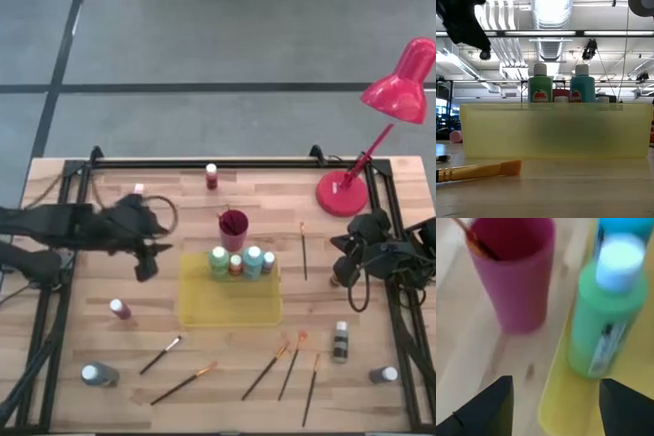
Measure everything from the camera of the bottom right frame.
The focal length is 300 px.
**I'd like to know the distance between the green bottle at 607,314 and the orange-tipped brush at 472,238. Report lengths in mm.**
130 mm

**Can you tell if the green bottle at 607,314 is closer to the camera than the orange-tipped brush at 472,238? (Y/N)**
Y

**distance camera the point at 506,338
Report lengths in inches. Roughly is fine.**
14 in

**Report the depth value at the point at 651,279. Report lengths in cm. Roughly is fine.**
39 cm

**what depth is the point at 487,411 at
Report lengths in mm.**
76 mm

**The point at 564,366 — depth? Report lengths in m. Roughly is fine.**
0.33 m

